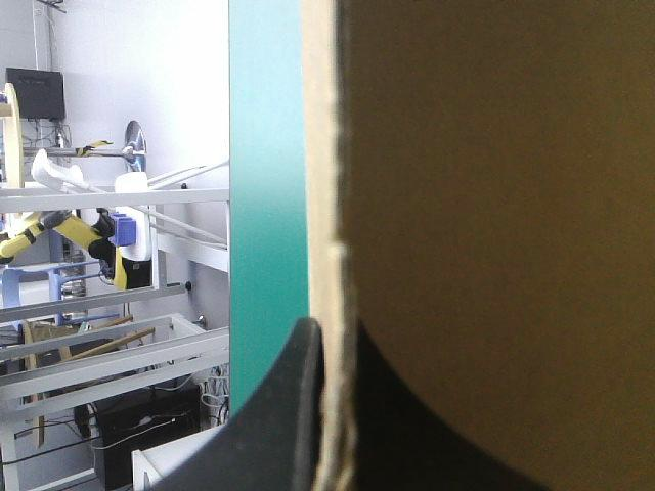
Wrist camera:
### Give me the direct distance from the surface at (252,451) to the surface at (313,443). [mm]
~9 mm.

### How far does the camera sit from the surface at (83,427) (mm)?
~2002 mm.

### the depth at the surface at (252,451) (mm)?
~67 mm.

### Depth reading at the surface at (313,443) (mm)?
~71 mm.

### What's the as-the-crow-flies distance from the surface at (57,78) to the surface at (224,464) (mm)?
~4905 mm.

